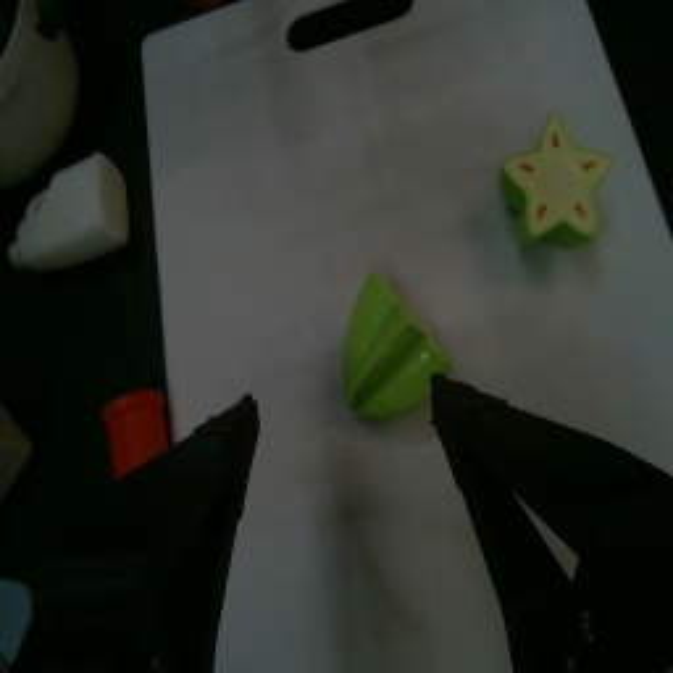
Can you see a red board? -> no
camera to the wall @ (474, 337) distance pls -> This photo doesn't show any wall.
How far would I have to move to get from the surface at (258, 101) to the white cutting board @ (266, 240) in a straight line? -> It's about 6.9 centimetres.
